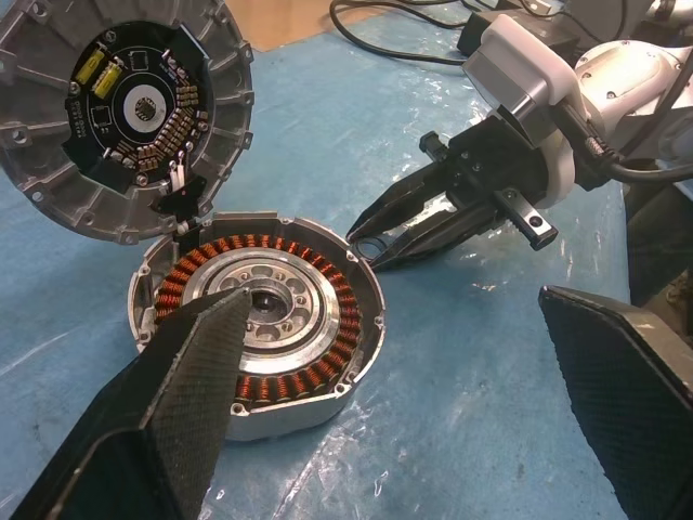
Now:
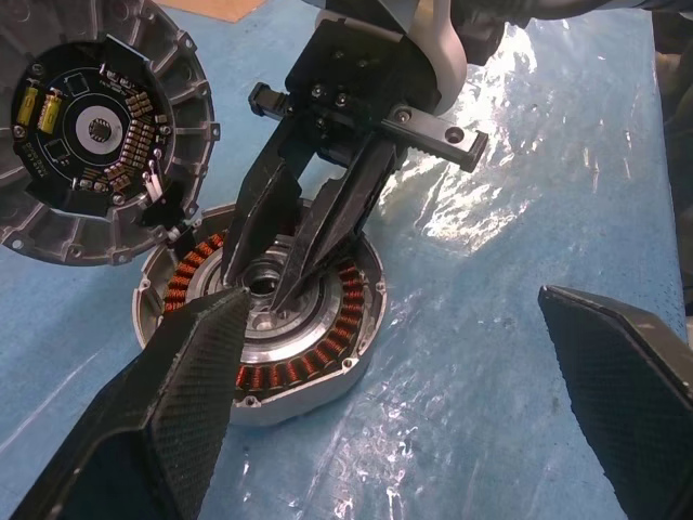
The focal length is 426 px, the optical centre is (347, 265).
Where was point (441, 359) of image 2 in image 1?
[418, 406]
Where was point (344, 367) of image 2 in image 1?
[336, 392]
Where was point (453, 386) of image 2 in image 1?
[427, 435]
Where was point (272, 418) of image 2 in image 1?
[250, 433]
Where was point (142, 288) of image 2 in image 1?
[141, 274]
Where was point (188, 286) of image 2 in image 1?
[187, 282]
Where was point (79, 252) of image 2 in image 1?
[91, 222]
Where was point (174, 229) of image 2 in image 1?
[185, 223]
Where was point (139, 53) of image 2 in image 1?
[202, 49]
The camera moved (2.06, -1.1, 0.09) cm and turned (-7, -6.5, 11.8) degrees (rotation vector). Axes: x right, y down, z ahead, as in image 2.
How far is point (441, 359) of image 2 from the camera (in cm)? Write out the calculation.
Match in image 1: (418, 406)
Lens distortion: small
Without the rotation = (418, 406) rotated by (7, 6.5, -11.8) degrees = (488, 332)
Disparity in x = 488 - 441 = 47 px
Pixels from centre = 488 - 347 = 141 px
Depth = (focal length * move right - pixels from centre * move ahead) / disparity = (426 * 2.06 - 141 * 0.09) / 47 = (877.56 - 12.69) / 47 = 864.87 / 47 = 18.4 cm
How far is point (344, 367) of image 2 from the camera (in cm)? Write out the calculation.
Match in image 1: (336, 392)
Lens distortion: small
Without the rotation = (336, 392) rotated by (7, 6.5, -11.8) degrees = (404, 333)
Disparity in x = 404 - 344 = 60 px
Pixels from centre = 404 - 347 = 57 px
Depth = (focal length * move right - pixels from centre * move ahead) / disparity = (426 * 2.06 - 57 * 0.09) / 60 = (877.56 - 5.13) / 60 = 872.43 / 60 = 14.5 cm
